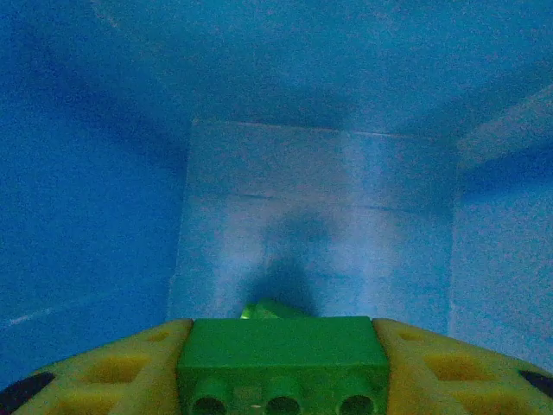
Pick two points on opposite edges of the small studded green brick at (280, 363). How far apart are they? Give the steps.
True span ≈ 4.5 cm
Edge pixels: (178, 363), (388, 363)
Apparent span = 388 - 178 = 210 px
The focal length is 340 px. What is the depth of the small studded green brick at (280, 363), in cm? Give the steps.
Distance from the camera = focal length × true span / apparent span = 340 × 4.5 / 210 = 7.3 cm
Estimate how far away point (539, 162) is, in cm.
10.3
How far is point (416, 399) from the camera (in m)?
0.061
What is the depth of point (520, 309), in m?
0.106
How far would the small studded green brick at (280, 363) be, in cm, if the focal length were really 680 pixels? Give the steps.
Distance from the camera = focal length × true span / apparent span = 680 × 4.5 / 210 = 14.6 cm
